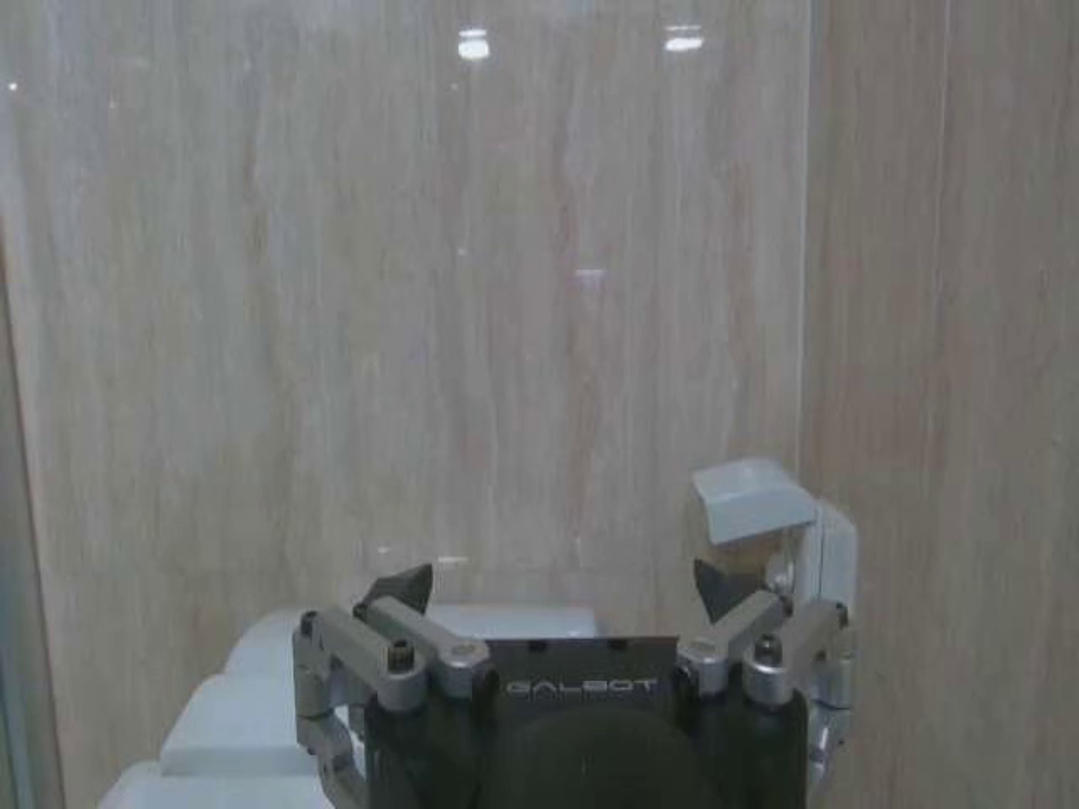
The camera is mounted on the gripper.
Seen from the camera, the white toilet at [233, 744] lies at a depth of 47 centimeters.
